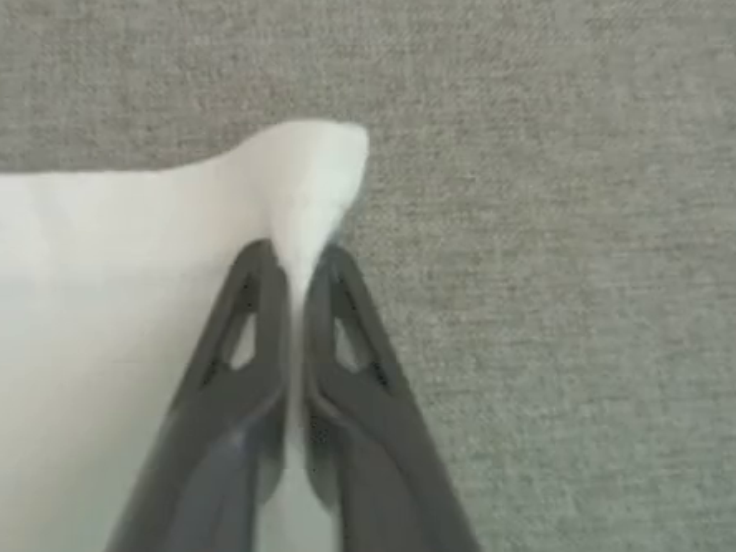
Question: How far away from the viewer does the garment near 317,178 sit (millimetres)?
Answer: Roughly 111 mm from the viewpoint.

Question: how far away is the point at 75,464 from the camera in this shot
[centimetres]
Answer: 10.6 cm or so.

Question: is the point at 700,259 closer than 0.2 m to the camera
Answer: yes

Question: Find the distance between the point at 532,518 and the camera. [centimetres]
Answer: Close to 11.4 cm.

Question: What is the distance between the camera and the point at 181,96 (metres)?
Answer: The depth is 0.117 m.

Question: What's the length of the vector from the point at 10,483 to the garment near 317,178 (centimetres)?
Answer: 5.7 cm

